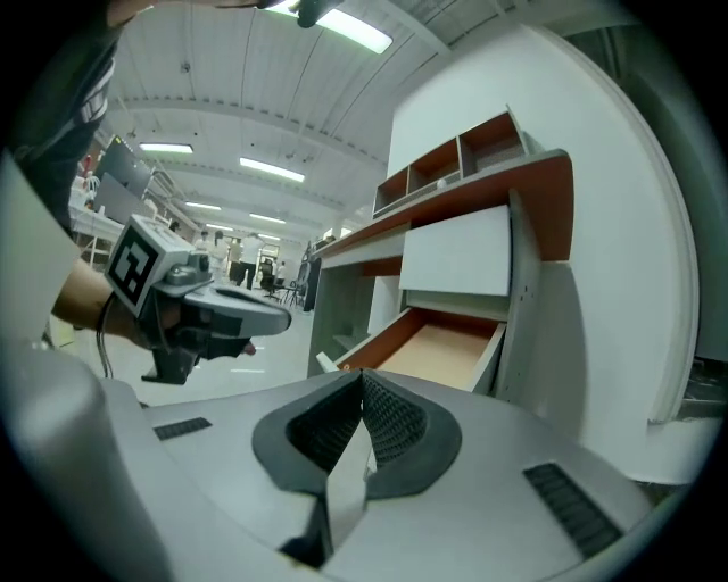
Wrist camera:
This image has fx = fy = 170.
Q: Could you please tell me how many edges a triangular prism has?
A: A triangular prism has nine edges.
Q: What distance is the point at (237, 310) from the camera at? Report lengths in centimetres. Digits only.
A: 12.7
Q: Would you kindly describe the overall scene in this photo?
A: A wide, fisheye view shows a large indoor room with a white ceiling and lit strip lights. A desk with an open drawer and a small shelf unit on top stands against a white partition, while a grey gripper fills the foreground. On the left, a hand holds another grey device with a black-and-white marker, and several people are in the background.
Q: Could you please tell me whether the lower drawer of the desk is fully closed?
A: No, it's open.
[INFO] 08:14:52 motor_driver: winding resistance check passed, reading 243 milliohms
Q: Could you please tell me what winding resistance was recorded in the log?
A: The recorded winding resistance was 243 milliohms.
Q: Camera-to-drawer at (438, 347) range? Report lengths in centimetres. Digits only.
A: 29.1
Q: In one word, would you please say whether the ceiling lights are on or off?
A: On
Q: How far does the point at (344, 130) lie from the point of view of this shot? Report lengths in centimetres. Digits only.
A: 197.8
